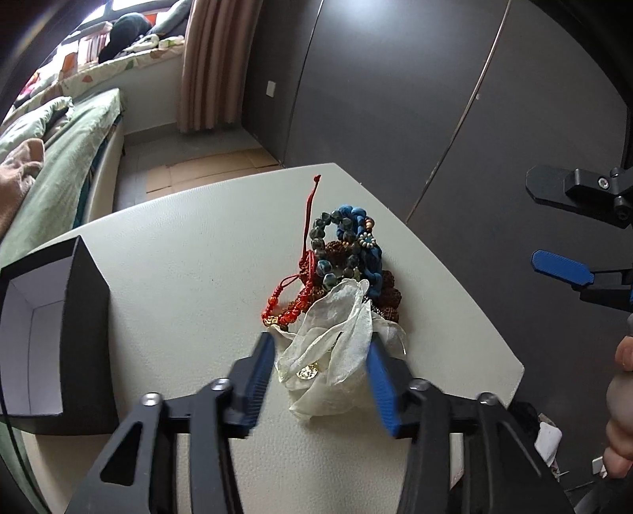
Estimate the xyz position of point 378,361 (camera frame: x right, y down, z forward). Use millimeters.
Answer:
(24, 35, 93)

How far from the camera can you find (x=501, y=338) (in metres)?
0.190

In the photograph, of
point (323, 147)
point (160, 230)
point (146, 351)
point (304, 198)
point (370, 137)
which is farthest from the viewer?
point (323, 147)

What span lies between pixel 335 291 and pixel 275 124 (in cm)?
122.6

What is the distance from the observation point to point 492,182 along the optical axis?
0.408 m

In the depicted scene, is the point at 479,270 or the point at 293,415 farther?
the point at 479,270

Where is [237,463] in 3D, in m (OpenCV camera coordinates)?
(-0.045, 0.106, 0.100)

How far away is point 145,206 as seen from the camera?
200 mm

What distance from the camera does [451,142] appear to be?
454 millimetres

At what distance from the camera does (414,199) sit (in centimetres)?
60.7

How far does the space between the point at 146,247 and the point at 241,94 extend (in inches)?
61.32

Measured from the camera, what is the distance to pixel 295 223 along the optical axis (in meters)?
0.229

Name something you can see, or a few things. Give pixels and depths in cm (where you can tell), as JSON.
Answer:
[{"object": "red knotted cord bracelet", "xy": [293, 301]}, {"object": "white bench", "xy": [178, 277], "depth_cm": 16.5}, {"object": "sheer white organza pouch", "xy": [332, 348], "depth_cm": 11.7}]

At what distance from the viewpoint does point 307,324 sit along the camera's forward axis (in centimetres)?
12.6

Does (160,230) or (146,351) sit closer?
(146,351)

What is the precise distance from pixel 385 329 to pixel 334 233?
0.118 m

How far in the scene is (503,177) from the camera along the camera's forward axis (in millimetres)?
381

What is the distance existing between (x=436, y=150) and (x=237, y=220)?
53.0 centimetres
